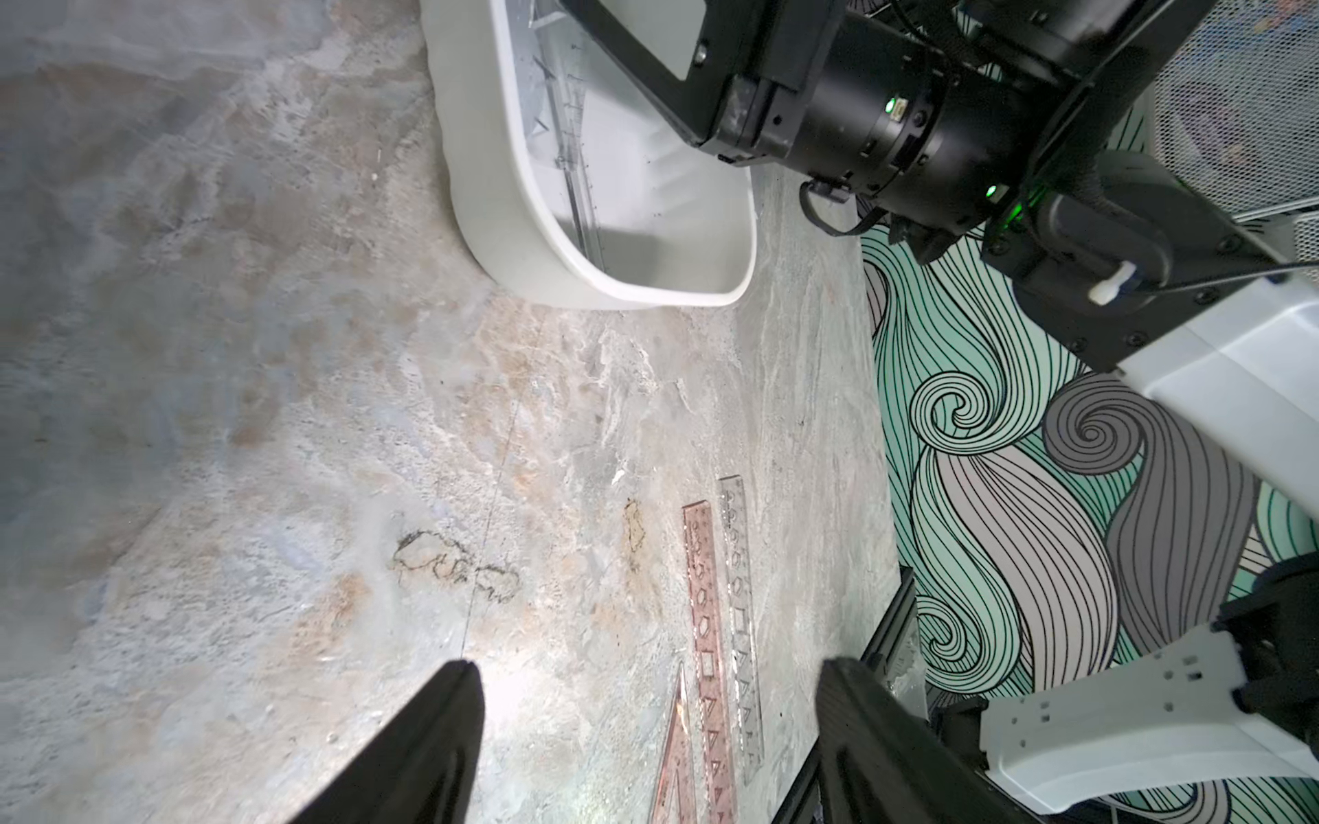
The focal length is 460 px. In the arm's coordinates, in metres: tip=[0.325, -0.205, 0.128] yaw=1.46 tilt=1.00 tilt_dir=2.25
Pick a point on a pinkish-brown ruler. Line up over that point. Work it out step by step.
Pinkish-brown ruler: pixel (698, 527)
Where the gripper would land: (413, 601)
Error right in the image ≈ 0.184 m
Error up in the image ≈ 0.019 m
Image right, in the arm's axes = (cos(yaw), sin(yaw)) = (cos(1.46), sin(1.46)) = (0.111, 0.994)
Image up, in the arm's axes = (-sin(yaw), cos(yaw)) = (-0.994, 0.111)
Move = error right × image right + error up × image up = 0.184 × (0.111, 0.994) + 0.019 × (-0.994, 0.111) = (0.002, 0.185) m
Goal = tip + move = (0.325, -0.205) + (0.002, 0.185) = (0.327, -0.020) m
Length of the move = √(0.002² + 0.185²) = 0.185 m
Already lined up (within 0.02 m)? 0.185 ≥ 0.02, so no
